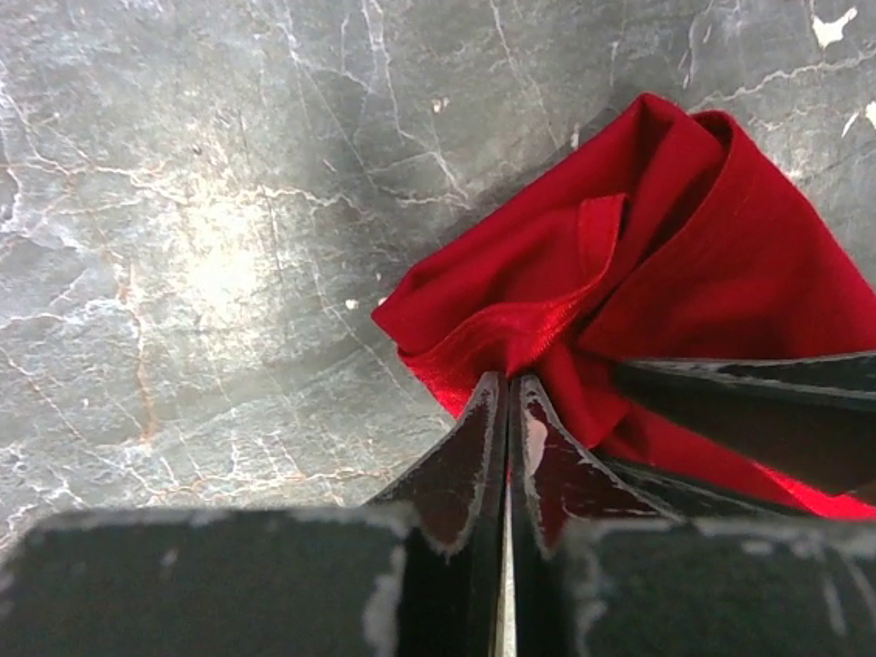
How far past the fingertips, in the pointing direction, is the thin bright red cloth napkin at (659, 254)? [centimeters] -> Approximately 2.2 cm.
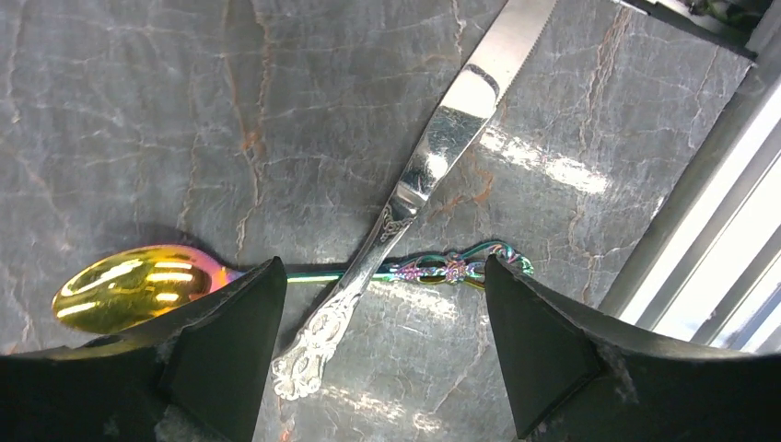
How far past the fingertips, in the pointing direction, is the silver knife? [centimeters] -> Approximately 5.7 cm.
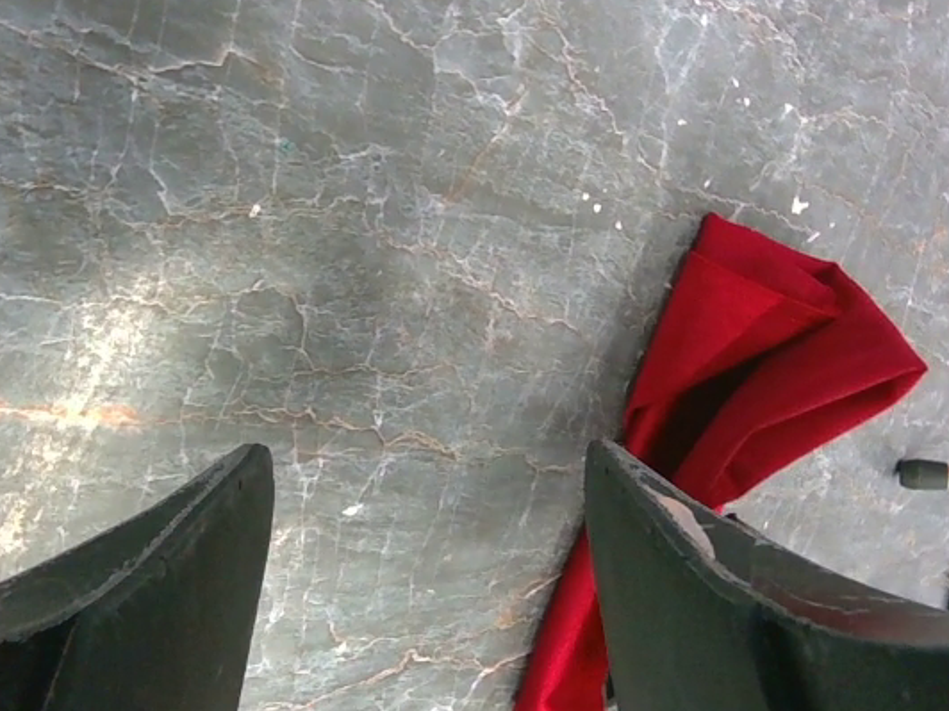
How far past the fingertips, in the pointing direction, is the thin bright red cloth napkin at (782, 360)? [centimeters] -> Approximately 10.6 cm.
